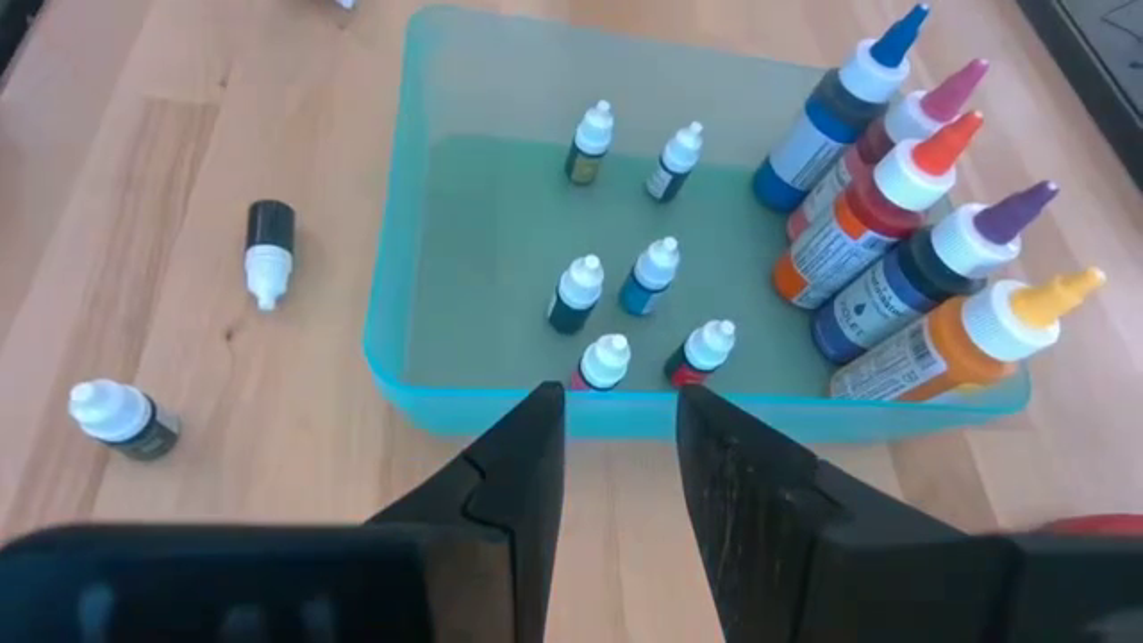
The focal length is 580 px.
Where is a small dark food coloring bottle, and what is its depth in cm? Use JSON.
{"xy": [116, 413], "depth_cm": 18.2}
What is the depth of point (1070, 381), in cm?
32.3
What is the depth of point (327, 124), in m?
0.299
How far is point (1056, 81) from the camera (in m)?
0.479
